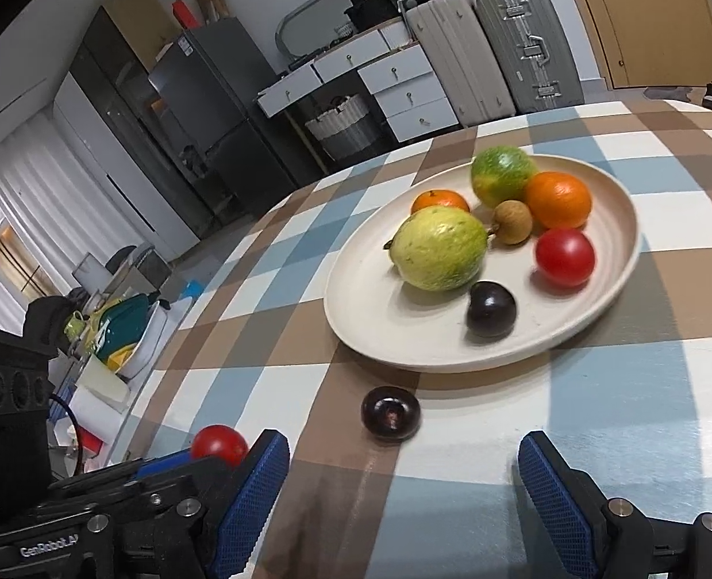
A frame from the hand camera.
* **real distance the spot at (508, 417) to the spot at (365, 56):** 202.4 cm.
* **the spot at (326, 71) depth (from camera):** 175.7 cm.
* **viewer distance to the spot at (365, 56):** 164.3 cm.
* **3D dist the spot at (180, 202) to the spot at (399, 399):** 348.5 cm.
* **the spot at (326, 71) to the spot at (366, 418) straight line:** 209.2 cm.
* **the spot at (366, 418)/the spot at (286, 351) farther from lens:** The spot at (286, 351).
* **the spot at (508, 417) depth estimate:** 13.6 cm.
